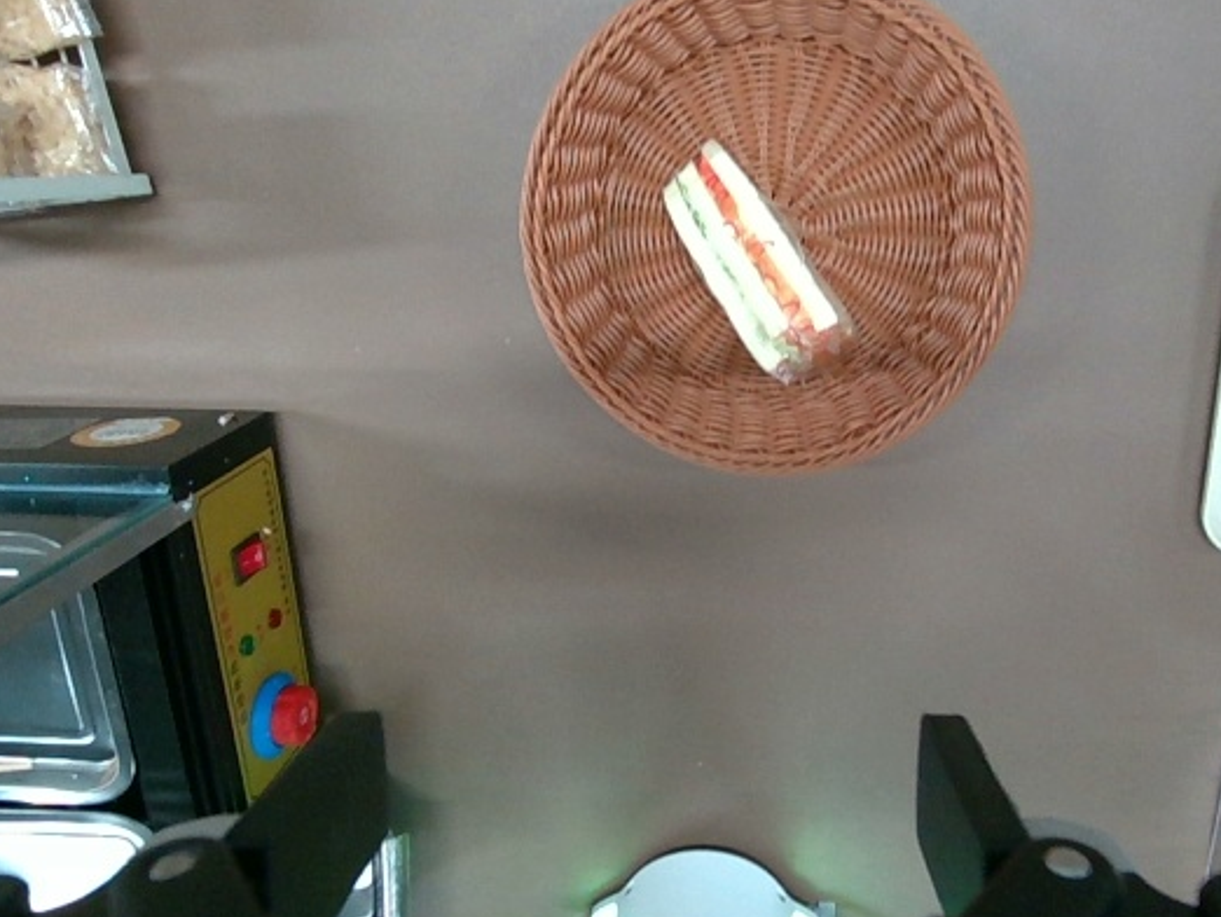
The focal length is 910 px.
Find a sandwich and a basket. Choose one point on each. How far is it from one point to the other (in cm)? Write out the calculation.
Sandwich: pixel (754, 263), depth ≈ 49.3 cm
Basket: pixel (908, 76), depth ≈ 52.4 cm
Gap across the image ≈ 14.6 cm
Depth gap = 52.4 − 49.3 = 3.1 cm
Straight-line distance = √(gap across the image² + depth gap²) = √(14.6² + 3.1²) = 14.9 cm
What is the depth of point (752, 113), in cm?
54.4
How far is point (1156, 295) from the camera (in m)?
0.575
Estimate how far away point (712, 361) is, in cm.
59.6
